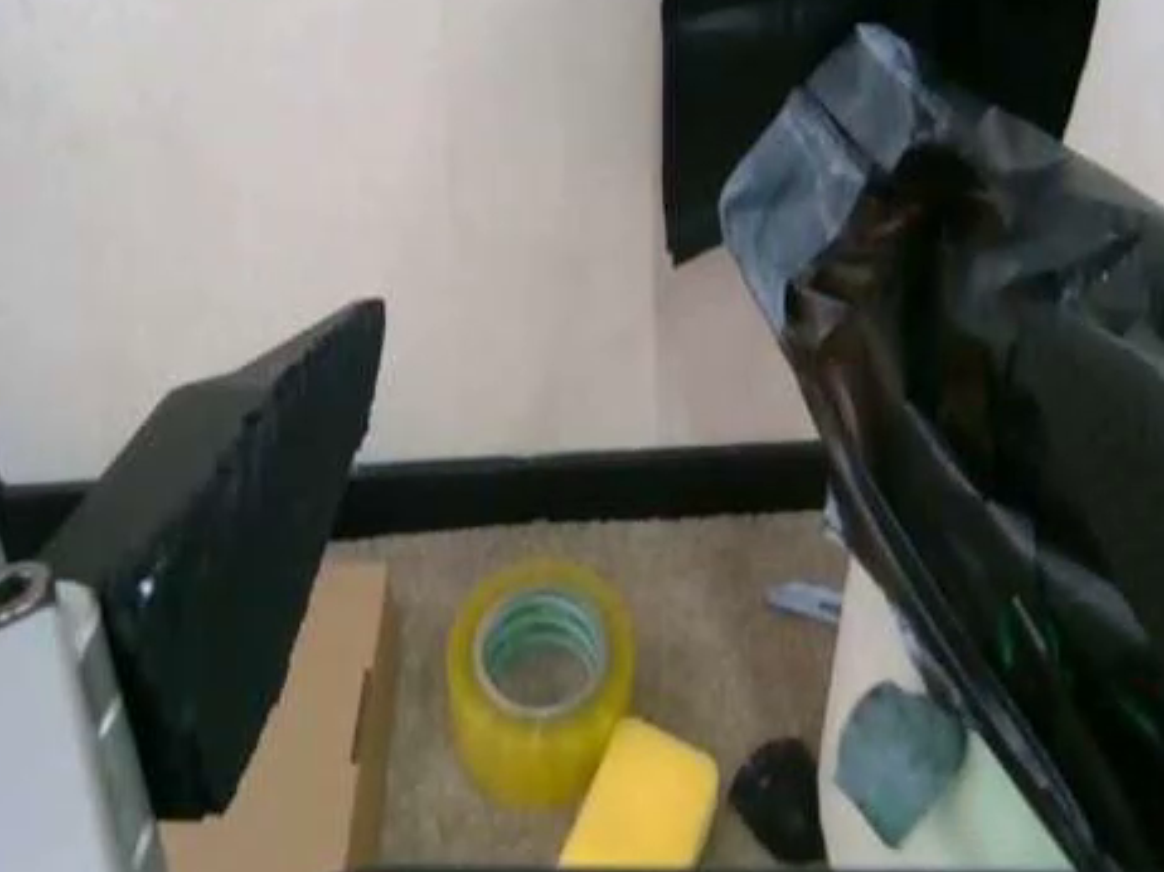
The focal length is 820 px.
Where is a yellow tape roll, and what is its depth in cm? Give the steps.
Position in the image: (530, 754)
Opposite edges: (449, 682), (631, 682)
Apparent span = 631 − 449 = 182 px
Real span ≈ 11.4 cm
Depth = focal length × real span / apparent span = 820 × 11.4 / 182 = 51.4 cm
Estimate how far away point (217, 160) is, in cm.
52.3
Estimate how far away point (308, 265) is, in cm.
55.9
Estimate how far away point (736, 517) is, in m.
0.682
